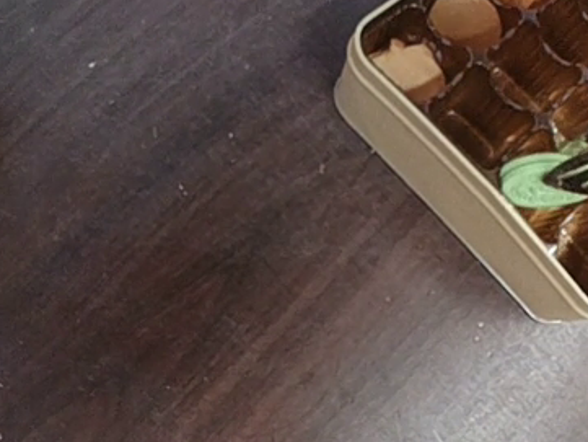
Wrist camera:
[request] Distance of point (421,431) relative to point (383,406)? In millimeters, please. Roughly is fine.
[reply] 23 millimeters
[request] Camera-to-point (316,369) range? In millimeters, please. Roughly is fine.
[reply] 256 millimeters
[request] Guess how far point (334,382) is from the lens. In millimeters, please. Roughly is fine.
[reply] 255 millimeters
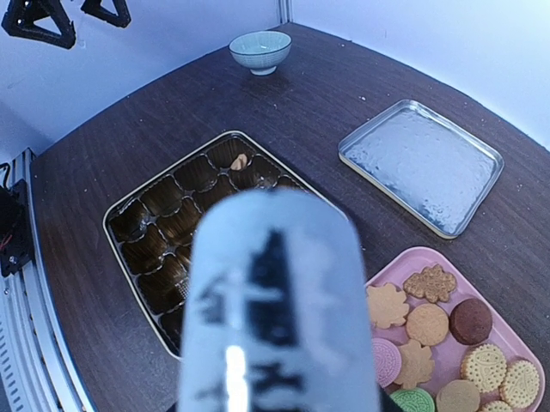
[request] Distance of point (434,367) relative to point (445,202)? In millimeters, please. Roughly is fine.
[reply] 187 millimeters
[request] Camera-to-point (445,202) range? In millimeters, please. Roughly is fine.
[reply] 304 millimeters
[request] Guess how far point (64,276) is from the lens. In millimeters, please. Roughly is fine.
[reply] 285 millimeters
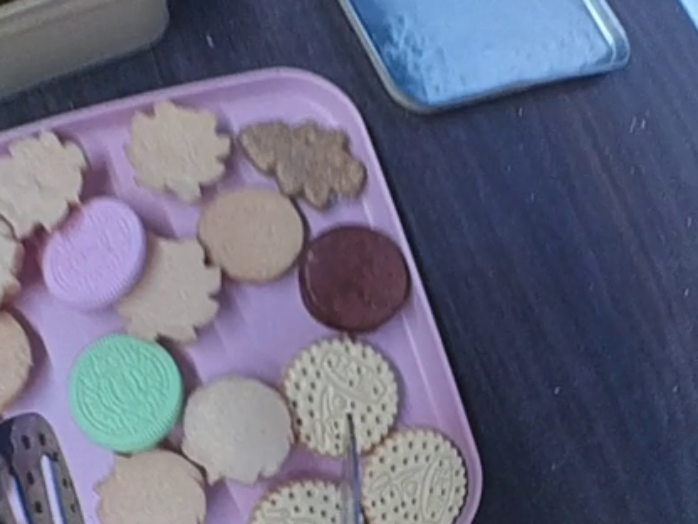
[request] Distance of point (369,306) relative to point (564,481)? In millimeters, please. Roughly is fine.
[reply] 135 millimeters
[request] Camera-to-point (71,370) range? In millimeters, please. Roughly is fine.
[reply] 190 millimeters
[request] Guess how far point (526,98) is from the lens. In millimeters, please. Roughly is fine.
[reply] 300 millimeters
